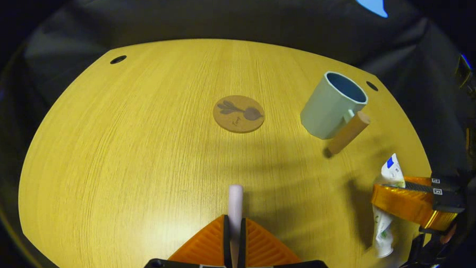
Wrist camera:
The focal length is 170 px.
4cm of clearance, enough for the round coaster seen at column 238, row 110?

no

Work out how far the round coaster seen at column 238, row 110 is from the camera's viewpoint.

23.0cm

